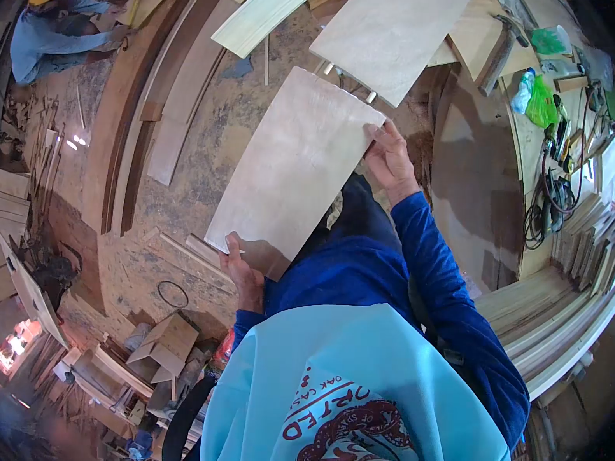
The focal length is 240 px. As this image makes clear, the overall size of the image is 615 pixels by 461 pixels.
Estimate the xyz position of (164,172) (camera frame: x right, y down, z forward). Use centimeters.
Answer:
(-91.1, -37.6, 130.7)

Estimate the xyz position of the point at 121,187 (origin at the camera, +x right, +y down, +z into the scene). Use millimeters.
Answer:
(-1237, -288, 1223)

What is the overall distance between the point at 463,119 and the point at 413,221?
0.675 meters

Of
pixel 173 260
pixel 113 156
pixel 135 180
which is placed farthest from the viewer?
pixel 173 260

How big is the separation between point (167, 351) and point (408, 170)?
1862 mm

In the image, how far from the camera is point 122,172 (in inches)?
46.11

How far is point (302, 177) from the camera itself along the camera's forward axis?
0.452 meters

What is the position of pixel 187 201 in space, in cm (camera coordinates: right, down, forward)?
(-77.9, -18.7, 140.8)

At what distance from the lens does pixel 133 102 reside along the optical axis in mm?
983

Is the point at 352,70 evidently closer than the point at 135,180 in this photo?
Yes

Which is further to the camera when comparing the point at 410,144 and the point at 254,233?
the point at 410,144

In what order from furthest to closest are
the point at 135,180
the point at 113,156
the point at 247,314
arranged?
the point at 135,180 > the point at 113,156 > the point at 247,314

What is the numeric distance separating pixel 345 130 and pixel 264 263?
1.081 ft

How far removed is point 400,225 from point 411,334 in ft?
0.852

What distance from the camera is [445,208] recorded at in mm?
1181

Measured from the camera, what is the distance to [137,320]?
200.9 cm

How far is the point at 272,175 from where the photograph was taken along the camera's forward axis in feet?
1.485

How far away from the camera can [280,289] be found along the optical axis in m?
0.496

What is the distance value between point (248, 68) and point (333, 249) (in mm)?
1131

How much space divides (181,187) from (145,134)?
17.20 inches

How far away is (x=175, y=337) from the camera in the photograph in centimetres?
149.5

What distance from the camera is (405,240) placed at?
399 mm

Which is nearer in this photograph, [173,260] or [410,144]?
[410,144]
